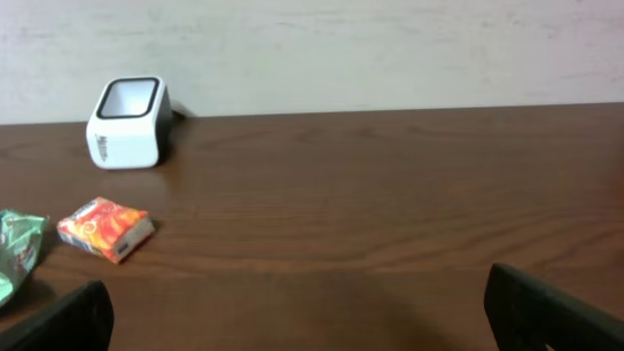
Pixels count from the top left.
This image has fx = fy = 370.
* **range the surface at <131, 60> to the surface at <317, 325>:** 48.8 centimeters
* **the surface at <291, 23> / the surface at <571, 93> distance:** 45.7 centimeters
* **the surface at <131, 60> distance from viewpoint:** 55.2 centimeters
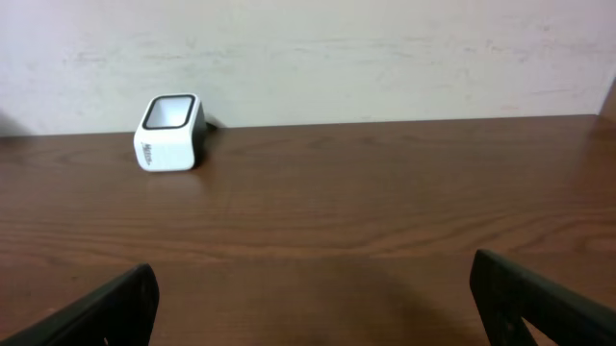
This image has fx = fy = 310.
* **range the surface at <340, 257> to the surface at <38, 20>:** 63.0 centimeters
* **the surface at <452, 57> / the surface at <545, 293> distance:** 56.8 centimeters
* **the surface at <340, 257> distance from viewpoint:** 31.9 centimeters
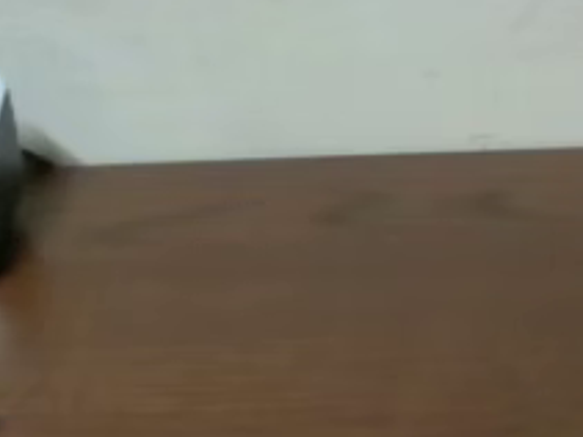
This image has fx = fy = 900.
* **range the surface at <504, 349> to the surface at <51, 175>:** 34.5 centimeters
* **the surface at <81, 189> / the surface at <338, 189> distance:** 16.7 centimeters
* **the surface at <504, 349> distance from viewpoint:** 40.7 centimeters
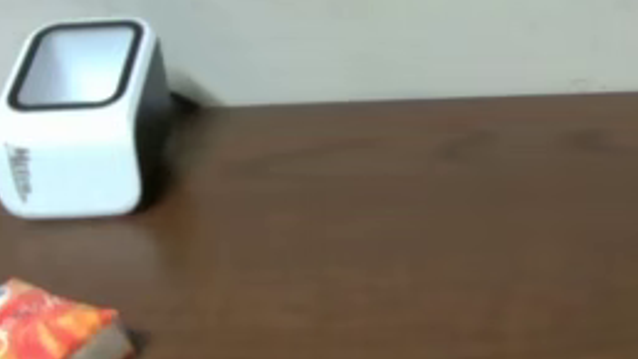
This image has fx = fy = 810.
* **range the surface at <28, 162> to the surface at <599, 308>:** 33.0 centimeters
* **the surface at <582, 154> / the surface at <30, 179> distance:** 33.9 centimeters
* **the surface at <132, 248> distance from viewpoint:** 46.8 centimeters
